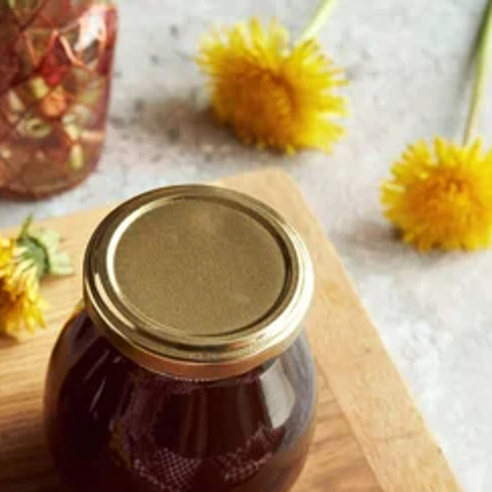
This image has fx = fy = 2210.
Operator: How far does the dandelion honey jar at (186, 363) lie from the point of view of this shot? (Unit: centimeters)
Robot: That's 55.6 cm.
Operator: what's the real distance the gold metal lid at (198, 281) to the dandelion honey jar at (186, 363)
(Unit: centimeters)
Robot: Estimated: 2.5 cm.
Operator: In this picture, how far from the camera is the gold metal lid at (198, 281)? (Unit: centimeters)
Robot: Somewhere near 56.8 cm.
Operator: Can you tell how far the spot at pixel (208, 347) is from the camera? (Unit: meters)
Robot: Roughly 0.553 m.
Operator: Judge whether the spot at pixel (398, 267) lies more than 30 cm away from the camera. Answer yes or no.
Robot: Yes.
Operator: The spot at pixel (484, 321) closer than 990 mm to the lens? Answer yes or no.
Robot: Yes.
